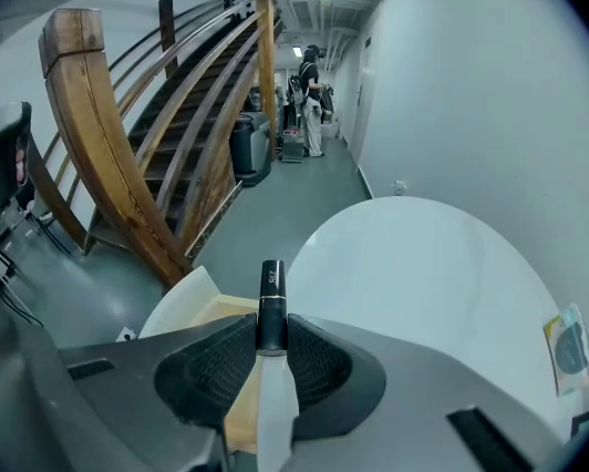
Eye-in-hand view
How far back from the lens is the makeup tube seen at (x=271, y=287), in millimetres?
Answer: 115
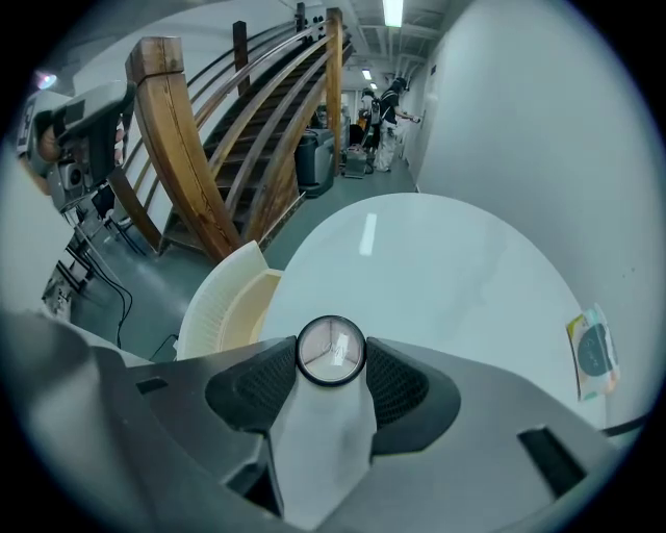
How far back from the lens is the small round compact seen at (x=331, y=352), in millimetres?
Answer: 97
